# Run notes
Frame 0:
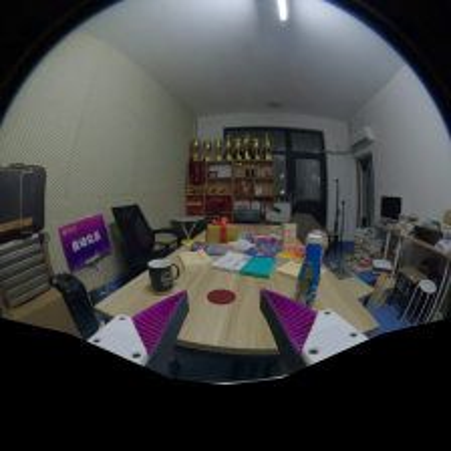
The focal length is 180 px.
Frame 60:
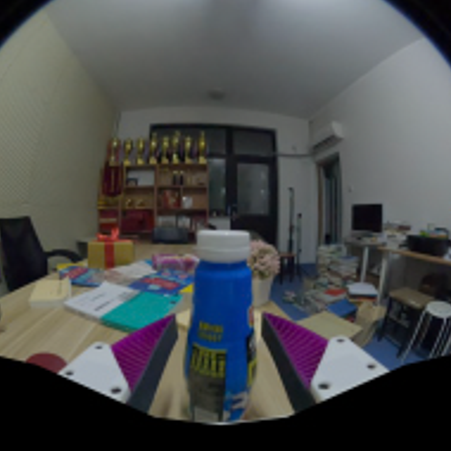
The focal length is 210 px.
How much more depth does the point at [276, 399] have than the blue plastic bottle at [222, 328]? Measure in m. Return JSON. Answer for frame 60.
{"estimate_m": 0.06}
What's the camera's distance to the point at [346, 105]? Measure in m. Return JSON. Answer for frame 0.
{"estimate_m": 2.17}
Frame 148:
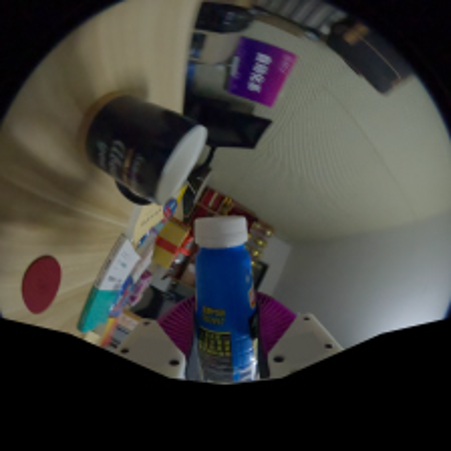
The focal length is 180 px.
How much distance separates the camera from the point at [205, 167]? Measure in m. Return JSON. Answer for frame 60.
{"estimate_m": 3.16}
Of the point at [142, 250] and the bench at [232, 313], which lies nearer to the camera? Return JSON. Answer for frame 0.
{"estimate": "bench at [232, 313]"}
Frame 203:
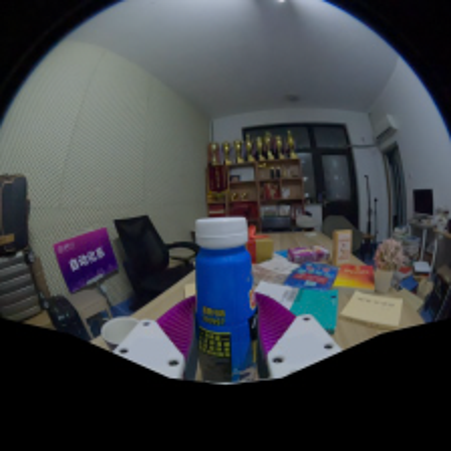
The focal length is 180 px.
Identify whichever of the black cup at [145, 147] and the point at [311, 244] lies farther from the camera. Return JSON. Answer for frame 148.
{"estimate": "point at [311, 244]"}
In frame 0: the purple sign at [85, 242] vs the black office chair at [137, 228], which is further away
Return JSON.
{"estimate": "black office chair"}
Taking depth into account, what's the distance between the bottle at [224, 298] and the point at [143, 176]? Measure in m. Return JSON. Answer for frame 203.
{"estimate_m": 2.04}
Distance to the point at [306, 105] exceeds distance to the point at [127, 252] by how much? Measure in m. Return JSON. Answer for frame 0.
{"estimate_m": 1.26}
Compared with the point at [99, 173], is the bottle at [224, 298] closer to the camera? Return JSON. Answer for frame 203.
{"estimate": true}
